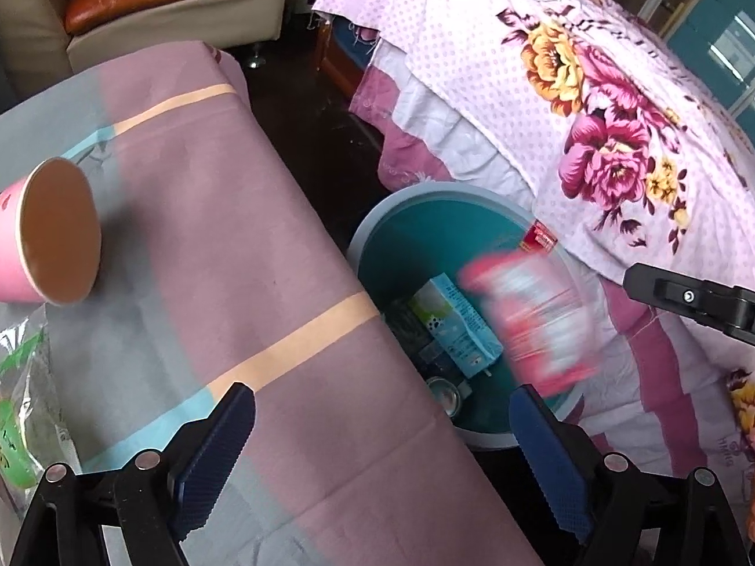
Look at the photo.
Please, the length of the blue carton? Round it.

12 centimeters

Jaw opening for the blue carton? Round it.

6 centimeters

Looking at this photo, what's the depth of the floral cover? Round it.

28 centimeters

Depth reading at the teal bin? Round it.

30 centimeters

